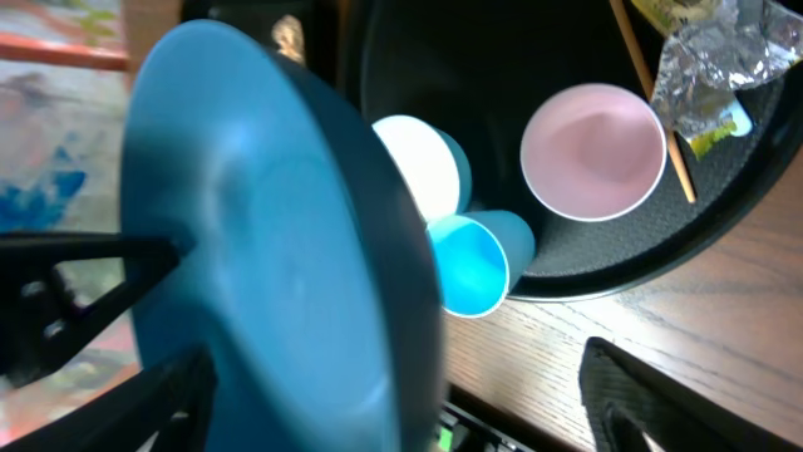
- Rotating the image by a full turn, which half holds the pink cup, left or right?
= right
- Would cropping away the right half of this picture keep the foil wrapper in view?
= no
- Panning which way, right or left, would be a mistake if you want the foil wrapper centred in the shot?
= left
